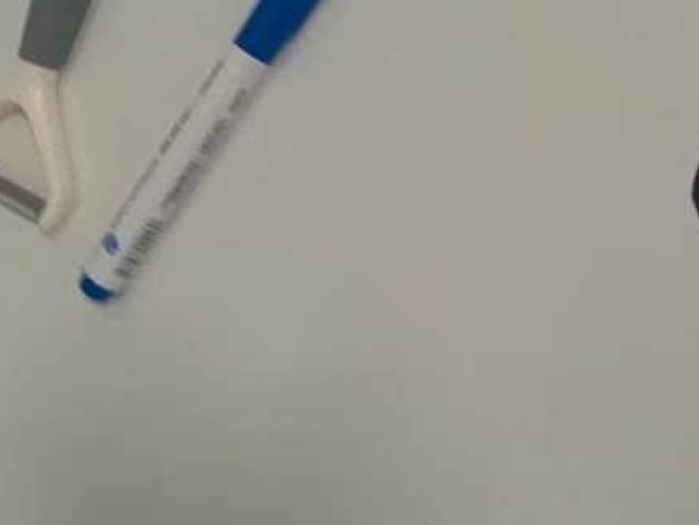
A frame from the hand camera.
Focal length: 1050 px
Input: Say the depth of the marker pen at x=207, y=121.
a) 36.6 cm b) 17.6 cm
Output: a) 36.6 cm
Input: Who is nearer to the camera, pixel x=634, y=186 or pixel x=10, y=57?
a) pixel x=10, y=57 b) pixel x=634, y=186
Output: b) pixel x=634, y=186
Input: How far does the camera sit from the peeler at x=48, y=49?
a) 62.3 cm b) 39.3 cm
Output: b) 39.3 cm
Input: Measure how far the marker pen at x=207, y=121 and the peeler at x=48, y=49 are from each other.
a) 7.8 cm b) 15.1 cm c) 4.0 cm d) 2.1 cm
Output: a) 7.8 cm
Input: What distance separates pixel x=404, y=118 from the camera?
a) 67.4 cm b) 35.3 cm
Output: b) 35.3 cm
Input: At what distance from the camera does pixel x=331, y=413 appear?
a) 21.4 cm b) 36.3 cm
Output: b) 36.3 cm
